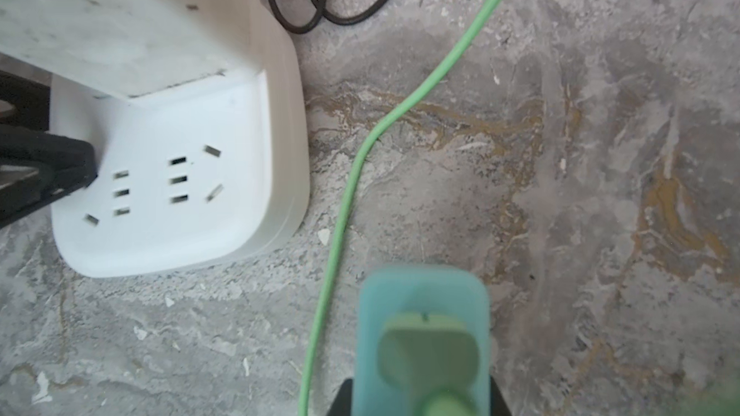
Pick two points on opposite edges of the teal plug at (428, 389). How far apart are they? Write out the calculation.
True span ≈ 2.5 cm
Opposite edges: (353, 384), (489, 393)
Apparent span = √((489 − 353)² + (393 − 384)²) = 136 px
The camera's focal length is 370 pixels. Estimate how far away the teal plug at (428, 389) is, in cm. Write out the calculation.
Depth = focal length × true span / apparent span = 370 × 2.5 / 136 = 6.8 cm
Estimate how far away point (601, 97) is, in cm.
12.9
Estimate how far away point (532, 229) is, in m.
0.130
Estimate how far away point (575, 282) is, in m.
0.126
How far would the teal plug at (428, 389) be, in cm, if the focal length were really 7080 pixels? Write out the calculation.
Depth = focal length × true span / apparent span = 7080 × 2.5 / 136 = 130.1 cm
